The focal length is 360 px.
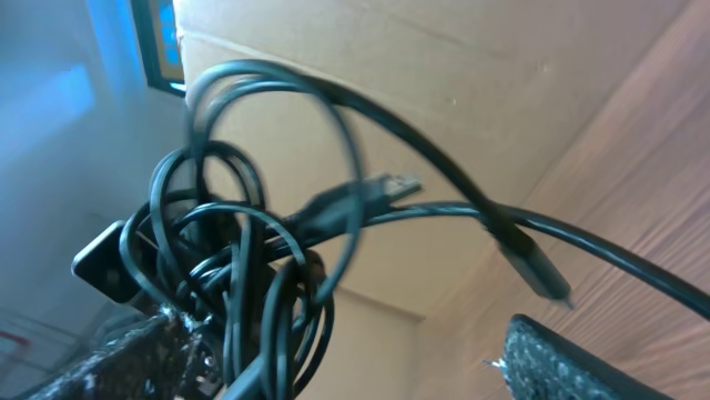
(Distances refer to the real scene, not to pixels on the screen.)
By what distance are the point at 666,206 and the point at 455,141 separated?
349 millimetres

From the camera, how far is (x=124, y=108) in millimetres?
2608

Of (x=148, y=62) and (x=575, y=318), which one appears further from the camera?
(x=148, y=62)

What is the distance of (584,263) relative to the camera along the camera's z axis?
497 millimetres

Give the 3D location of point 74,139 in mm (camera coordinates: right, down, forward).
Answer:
(-2032, -430, 2616)

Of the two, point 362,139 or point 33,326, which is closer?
point 362,139

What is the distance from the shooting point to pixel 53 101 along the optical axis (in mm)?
2430

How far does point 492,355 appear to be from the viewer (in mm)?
657

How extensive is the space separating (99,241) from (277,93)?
0.540 m

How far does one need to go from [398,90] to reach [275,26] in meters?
0.242

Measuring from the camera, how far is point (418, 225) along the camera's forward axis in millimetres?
861

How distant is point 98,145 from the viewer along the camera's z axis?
2.692m

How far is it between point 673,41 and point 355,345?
3.265ft

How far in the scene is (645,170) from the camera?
1.459ft

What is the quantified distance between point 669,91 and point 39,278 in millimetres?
3871

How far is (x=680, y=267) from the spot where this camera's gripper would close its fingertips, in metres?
0.424

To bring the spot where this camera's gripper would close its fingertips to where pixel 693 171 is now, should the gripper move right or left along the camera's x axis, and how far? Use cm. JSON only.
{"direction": "right", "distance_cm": 36.4}

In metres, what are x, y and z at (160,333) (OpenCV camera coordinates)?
(-0.042, 0.030, 0.078)

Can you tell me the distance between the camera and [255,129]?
79.0 cm

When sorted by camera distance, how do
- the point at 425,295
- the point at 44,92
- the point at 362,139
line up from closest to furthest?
the point at 362,139 → the point at 425,295 → the point at 44,92

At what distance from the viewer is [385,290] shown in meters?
1.084

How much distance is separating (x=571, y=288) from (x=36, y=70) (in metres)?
3.087

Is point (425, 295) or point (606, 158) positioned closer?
point (606, 158)

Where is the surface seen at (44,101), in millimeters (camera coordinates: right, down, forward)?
(-2067, -649, 2400)

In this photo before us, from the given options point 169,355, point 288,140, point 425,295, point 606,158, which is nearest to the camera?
point 169,355

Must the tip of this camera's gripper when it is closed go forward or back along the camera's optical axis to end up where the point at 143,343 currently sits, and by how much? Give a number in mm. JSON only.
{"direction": "back", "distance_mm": 22}

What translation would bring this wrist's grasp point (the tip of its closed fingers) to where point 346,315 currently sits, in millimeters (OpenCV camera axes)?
(-16, 337, 1053)
